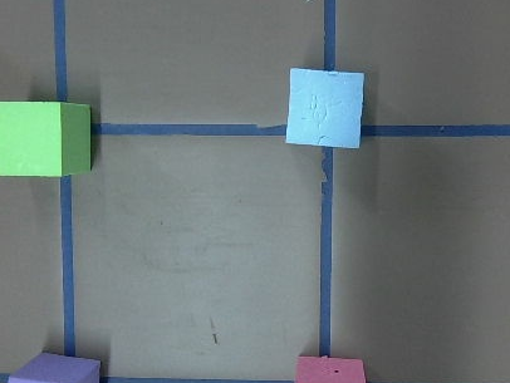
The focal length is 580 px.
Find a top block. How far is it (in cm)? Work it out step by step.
Position in the image: (38, 138)
Edge pixels: (38, 102), (38, 175)
Size in the image = 175 - 102 = 73 px
True size ~ 5.9 cm
Depth = focal length * true size / size in the image = 580 * 5.9 / 73 = 46.9 cm
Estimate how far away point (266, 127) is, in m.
0.521
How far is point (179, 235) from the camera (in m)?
0.533
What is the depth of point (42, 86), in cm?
52.5
